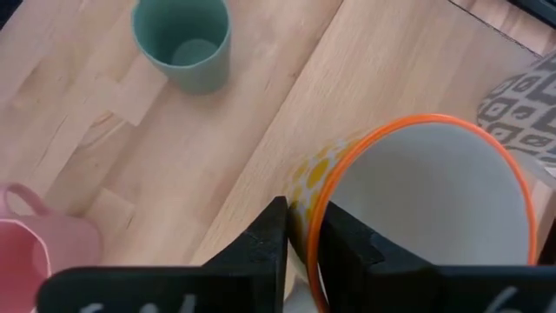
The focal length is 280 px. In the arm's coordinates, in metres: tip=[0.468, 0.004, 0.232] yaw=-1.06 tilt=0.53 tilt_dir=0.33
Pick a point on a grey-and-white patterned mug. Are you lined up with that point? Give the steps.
Grey-and-white patterned mug: at (516, 114)
Spot straight below the gripper: (264, 202)
Gap right in the image ~ 0.156 m
Gap up in the image ~ 0.059 m
Image right, in the arm's axes = (cos(yaw), sin(yaw)) = (cos(-1.06), sin(-1.06)) = (0.489, -0.872)
Image up, in the arm's axes = (-sin(yaw), cos(yaw)) = (0.872, 0.489)
Move = gap right * image right + gap up * image up = 0.156 * (0.489, -0.872) + 0.059 * (0.872, 0.489) = (0.128, -0.107) m
Target = tip + move = (0.468, 0.004) + (0.128, -0.107) = (0.596, -0.103) m
Distance to move = sqrt(0.128**2 + (-0.107)**2) = 0.167 m
Lined up (within 0.02 m)? 0.167 >= 0.02, so no
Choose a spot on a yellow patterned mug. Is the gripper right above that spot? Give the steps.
Yellow patterned mug: at (440, 207)
Spot straight below the gripper: (264, 202)
Gap right in the image ~ 0.067 m
Gap up in the image ~ -0.002 m
Image right, in the arm's axes = (cos(yaw), sin(yaw)) = (cos(-1.06), sin(-1.06)) = (0.489, -0.872)
Image up, in the arm's axes = (-sin(yaw), cos(yaw)) = (0.872, 0.489)
Move = gap right * image right + gap up * image up = 0.067 * (0.489, -0.872) + (-0.002) * (0.872, 0.489) = (0.031, -0.059) m
Target = tip + move = (0.468, 0.004) + (0.031, -0.059) = (0.499, -0.055) m
Distance to move = sqrt(0.031**2 + (-0.059)**2) = 0.067 m
Lined up (within 0.02 m)? 0.067 >= 0.02, so no
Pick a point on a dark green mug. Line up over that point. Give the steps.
Dark green mug: at (182, 27)
Spot straight below the gripper: (264, 202)
Gap right in the image ~ -0.097 m
Gap up in the image ~ 0.192 m
Image right, in the arm's axes = (cos(yaw), sin(yaw)) = (cos(-1.06), sin(-1.06)) = (0.489, -0.872)
Image up, in the arm's axes = (-sin(yaw), cos(yaw)) = (0.872, 0.489)
Move = gap right * image right + gap up * image up = -0.097 * (0.489, -0.872) + 0.192 * (0.872, 0.489) = (0.120, 0.178) m
Target = tip + move = (0.468, 0.004) + (0.120, 0.178) = (0.588, 0.182) m
Distance to move = sqrt(0.120**2 + 0.178**2) = 0.215 m
Lined up before moving (within 0.02 m)? 0.215 >= 0.02, so no
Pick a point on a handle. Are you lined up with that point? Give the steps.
Handle: at (14, 187)
Spot straight below the gripper: (264, 202)
Gap right in the image ~ -0.239 m
Gap up in the image ~ 0.012 m
Image right, in the arm's axes = (cos(yaw), sin(yaw)) = (cos(-1.06), sin(-1.06)) = (0.489, -0.872)
Image up, in the arm's axes = (-sin(yaw), cos(yaw)) = (0.872, 0.489)
Move = gap right * image right + gap up * image up = -0.239 * (0.489, -0.872) + 0.012 * (0.872, 0.489) = (-0.106, 0.214) m
Target = tip + move = (0.468, 0.004) + (-0.106, 0.214) = (0.362, 0.218) m
Distance to move = sqrt((-0.106)**2 + 0.214**2) = 0.239 m
Lined up (within 0.02 m)? 0.239 >= 0.02, so no
